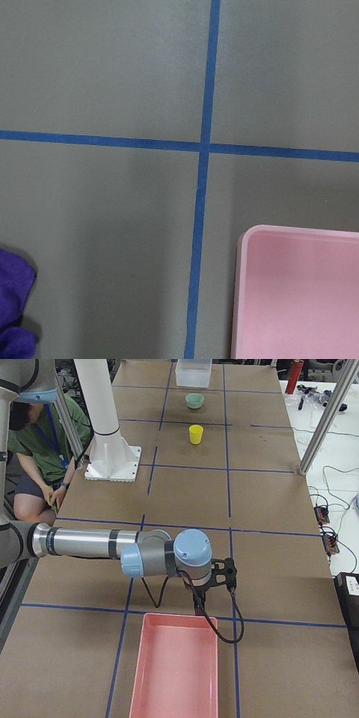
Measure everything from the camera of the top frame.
how far between point <280, 339> and the pink bin seen at <321, 247>
Tell me briefly.
Point <280, 339> and the pink bin seen at <321, 247> are 9.9 cm apart.
For this image, determine the depth of the pink bin seen at <321, 247>. Tell me briefly.
In this image, the depth of the pink bin seen at <321, 247> is roughly 34.4 cm.
Could you tell me how far apart point <237, 21> and point <120, 33> really are? Tell me briefly.
The estimated distance from point <120, 33> to point <237, 21> is 12.9 cm.
Between point <122, 197> and point <153, 245>, what's the distance? Tell me briefly.
Between point <122, 197> and point <153, 245>, the distance is 6.0 cm.
What's the distance to point <280, 339> from the camera position? Tell me briefly.
Measured from the camera, point <280, 339> is 33.7 cm away.
If I'm looking through this camera, how far away is point <120, 33>? Tell me briefly.
In this image, the depth of point <120, 33> is roughly 38.4 cm.
